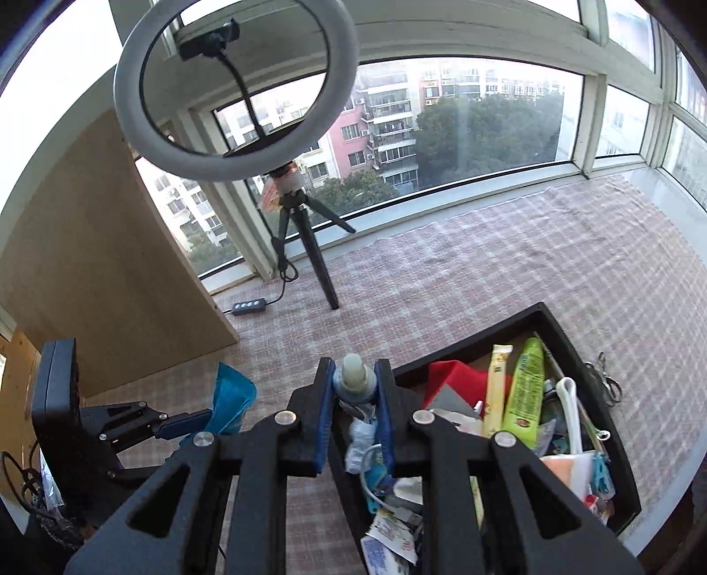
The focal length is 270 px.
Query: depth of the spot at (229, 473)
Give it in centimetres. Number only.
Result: 6.4
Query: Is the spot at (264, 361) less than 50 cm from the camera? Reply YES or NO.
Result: YES
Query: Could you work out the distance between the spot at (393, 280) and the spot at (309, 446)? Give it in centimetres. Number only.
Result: 36.9
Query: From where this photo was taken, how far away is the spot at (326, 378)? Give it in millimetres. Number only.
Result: 106
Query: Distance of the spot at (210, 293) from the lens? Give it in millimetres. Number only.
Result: 482
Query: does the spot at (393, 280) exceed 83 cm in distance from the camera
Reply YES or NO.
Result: NO
